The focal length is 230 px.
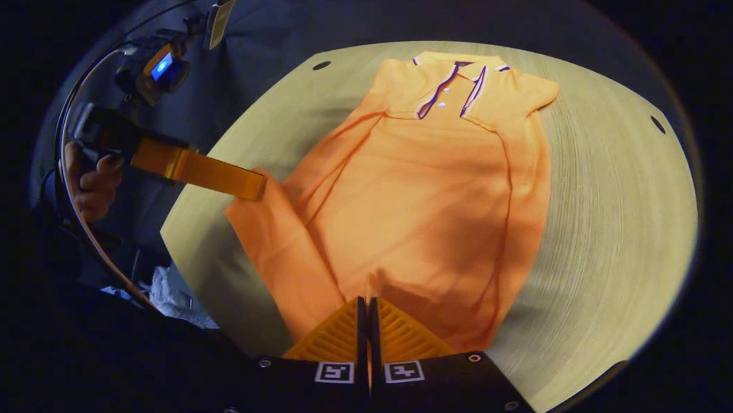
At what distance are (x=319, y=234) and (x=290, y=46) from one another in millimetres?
779

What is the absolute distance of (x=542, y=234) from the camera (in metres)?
0.139

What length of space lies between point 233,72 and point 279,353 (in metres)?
0.943

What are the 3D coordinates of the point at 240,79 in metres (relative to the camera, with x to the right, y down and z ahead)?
(-0.472, -0.548, 0.632)

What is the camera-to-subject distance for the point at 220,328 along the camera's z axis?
0.189 m

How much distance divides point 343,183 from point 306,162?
61mm

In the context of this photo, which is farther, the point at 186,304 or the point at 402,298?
the point at 186,304

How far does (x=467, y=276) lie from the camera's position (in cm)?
14.7

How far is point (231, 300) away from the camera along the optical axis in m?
0.205

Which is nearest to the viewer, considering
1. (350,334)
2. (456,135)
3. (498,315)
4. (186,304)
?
(350,334)

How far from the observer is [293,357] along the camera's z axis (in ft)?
0.239

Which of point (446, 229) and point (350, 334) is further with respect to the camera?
point (446, 229)

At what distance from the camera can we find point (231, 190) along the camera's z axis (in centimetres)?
19.4

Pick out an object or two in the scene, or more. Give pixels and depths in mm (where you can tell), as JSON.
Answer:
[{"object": "shirt", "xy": [429, 193], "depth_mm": 192}, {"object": "table", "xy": [612, 228]}, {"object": "collar", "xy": [461, 61], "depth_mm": 298}]

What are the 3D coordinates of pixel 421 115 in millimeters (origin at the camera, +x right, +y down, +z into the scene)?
(66, -122, 243)

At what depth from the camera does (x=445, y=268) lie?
0.155 metres

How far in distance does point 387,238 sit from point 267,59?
82.4 cm

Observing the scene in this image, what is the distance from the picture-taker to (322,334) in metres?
0.093
